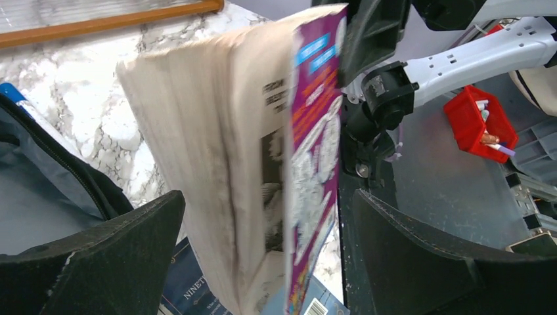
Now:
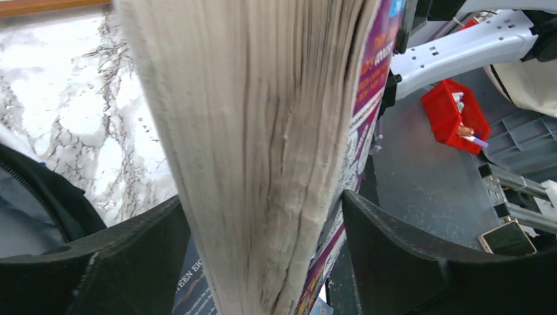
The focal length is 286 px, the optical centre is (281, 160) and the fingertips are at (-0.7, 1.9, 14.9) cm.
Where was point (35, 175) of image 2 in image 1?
[86, 171]
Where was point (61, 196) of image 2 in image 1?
[106, 192]
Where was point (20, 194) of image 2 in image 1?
[73, 188]
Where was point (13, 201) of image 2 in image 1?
[67, 194]
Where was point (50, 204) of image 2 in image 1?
[99, 198]
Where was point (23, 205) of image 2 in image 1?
[75, 197]
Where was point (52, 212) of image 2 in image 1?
[100, 206]
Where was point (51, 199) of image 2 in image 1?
[100, 194]
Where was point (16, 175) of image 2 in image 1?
[72, 170]
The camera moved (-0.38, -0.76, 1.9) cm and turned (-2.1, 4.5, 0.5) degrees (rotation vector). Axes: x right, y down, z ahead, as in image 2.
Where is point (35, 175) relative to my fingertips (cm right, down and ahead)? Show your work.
Match in image 1: (86, 171)
Lens distortion: small, but the shift is too small to rely on once the turn is undone
Estimated depth ≈ 19.0 cm
Right of the camera ≈ -16.6 cm
Down from the camera ≈ 1.0 cm
From the fingertips = (right, down, depth) − fingertips = (-16.6, 1.0, 19.0) − (-0.7, 1.9, 14.9) = (-15.9, -0.9, 4.1) cm
Between the fingers? no
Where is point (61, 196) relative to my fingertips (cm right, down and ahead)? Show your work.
Match in image 1: (106, 192)
Lens distortion: small, but the shift is too small to rely on once the turn is undone
Estimated depth ≈ 22.8 cm
Right of the camera ≈ -17.8 cm
Down from the camera ≈ 2.9 cm
From the fingertips = (right, down, depth) − fingertips = (-17.8, 2.9, 22.8) − (-0.7, 1.9, 14.9) = (-17.1, 1.0, 7.9) cm
Between the fingers? no
